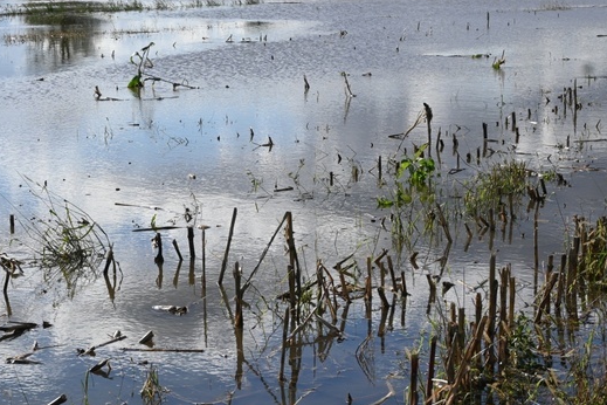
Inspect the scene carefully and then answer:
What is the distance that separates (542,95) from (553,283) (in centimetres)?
782

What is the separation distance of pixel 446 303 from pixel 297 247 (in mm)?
1431

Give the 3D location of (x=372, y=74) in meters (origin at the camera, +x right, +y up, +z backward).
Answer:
(1.06, 1.96, -14.54)

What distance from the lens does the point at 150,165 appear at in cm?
914

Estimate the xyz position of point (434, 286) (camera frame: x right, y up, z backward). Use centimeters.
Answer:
(74, -47, -538)

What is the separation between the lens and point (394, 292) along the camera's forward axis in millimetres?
5489

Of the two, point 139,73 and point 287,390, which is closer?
point 287,390

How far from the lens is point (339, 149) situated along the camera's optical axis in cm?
953

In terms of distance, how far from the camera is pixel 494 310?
174 inches

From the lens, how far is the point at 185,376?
4.69 metres

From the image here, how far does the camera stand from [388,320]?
17.3 feet

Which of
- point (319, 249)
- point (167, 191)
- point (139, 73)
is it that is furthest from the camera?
point (139, 73)

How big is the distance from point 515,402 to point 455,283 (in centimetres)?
163

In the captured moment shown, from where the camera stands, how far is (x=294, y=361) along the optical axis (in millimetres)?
4825

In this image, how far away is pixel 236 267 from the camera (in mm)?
4953

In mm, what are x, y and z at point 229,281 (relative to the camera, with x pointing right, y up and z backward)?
(-460, -493, -5947)

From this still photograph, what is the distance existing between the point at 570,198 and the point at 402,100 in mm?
4867

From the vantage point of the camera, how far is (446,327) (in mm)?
4485

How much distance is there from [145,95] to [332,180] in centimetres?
600

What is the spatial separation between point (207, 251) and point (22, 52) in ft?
45.4

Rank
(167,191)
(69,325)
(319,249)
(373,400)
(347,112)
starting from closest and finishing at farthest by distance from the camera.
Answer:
(373,400) < (69,325) < (319,249) < (167,191) < (347,112)

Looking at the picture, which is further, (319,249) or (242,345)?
(319,249)

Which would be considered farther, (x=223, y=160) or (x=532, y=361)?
(x=223, y=160)
